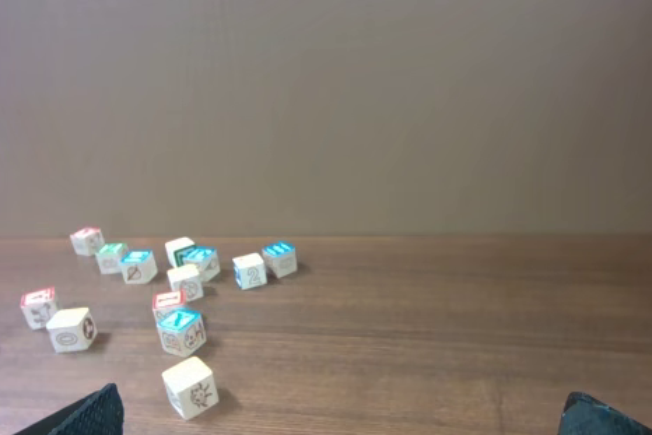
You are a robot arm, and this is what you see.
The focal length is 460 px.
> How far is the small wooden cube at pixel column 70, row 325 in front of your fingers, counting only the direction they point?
28.3 centimetres
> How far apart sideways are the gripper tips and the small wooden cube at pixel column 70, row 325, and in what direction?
left: 25.8 centimetres
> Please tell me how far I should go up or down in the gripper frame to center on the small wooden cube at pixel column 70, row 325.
down: 17.2 centimetres
